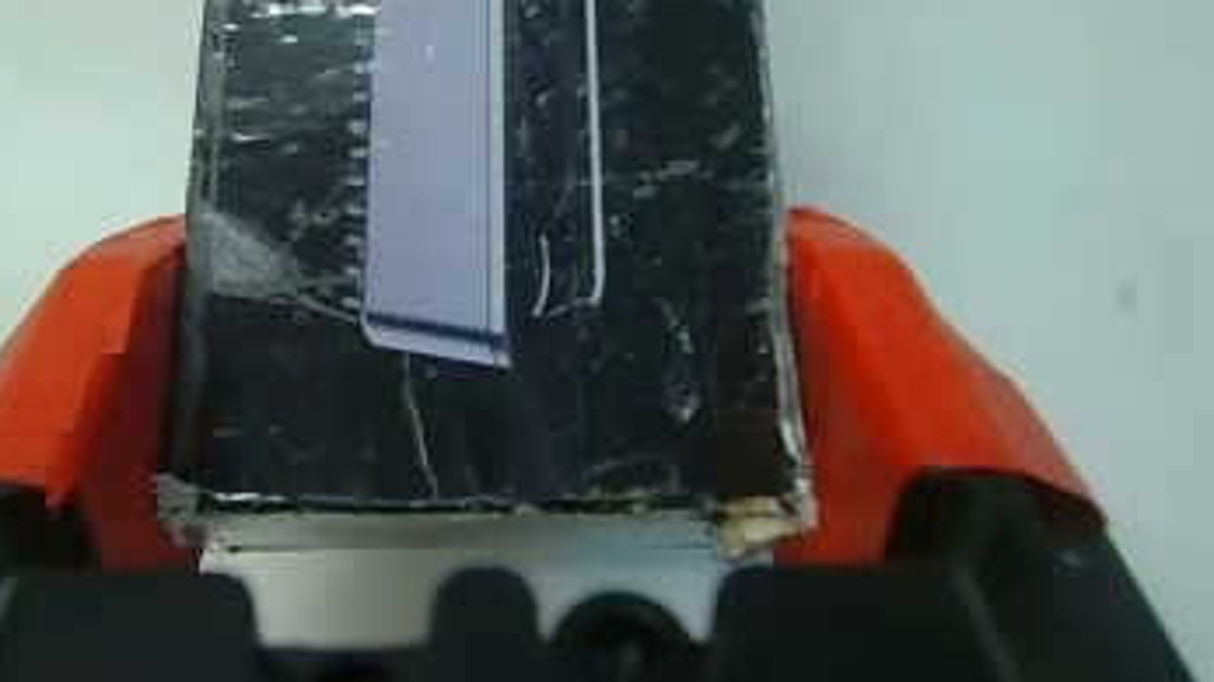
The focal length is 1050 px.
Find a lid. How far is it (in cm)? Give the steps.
Position in the image: (481, 57)
Edge pixels: (204, 32), (763, 40)
Size in pixels = √((763 − 204)² + (40 − 32)²) = 559 px
Physical size ≈ 5.9 cm
Distance = focal length × physical size ÷ size in pixels = 1050 × 5.9 ÷ 559 = 11.1 cm
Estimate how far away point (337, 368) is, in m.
0.10
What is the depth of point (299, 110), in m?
0.11
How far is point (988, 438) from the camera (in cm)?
8.3
